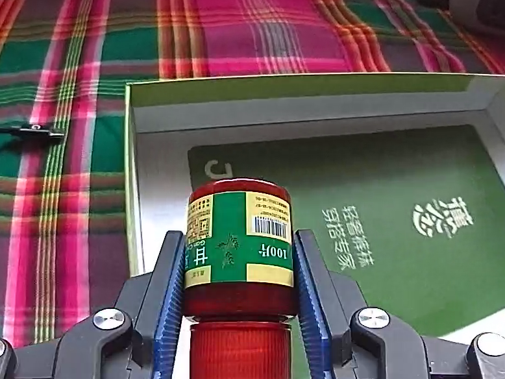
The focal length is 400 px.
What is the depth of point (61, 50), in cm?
24.2
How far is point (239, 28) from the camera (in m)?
0.269
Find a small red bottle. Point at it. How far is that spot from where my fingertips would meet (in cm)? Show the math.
Where the fingertips would meet: pixel (235, 244), depth ≈ 13.1 cm
Small red bottle: pixel (238, 285), depth ≈ 9.1 cm
Ahead = object depth - fingertip depth = 9.1 - 13.1 = -4.0 cm
Right of the fingertips ≈ 0.1 cm
Down from the fingertips ≈ 0.0 cm
Total distance = √(ahead² + right² + down²) = √((-4.0)² + 0.1² + 0.0²) = 4.0 cm
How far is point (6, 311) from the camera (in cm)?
13.7
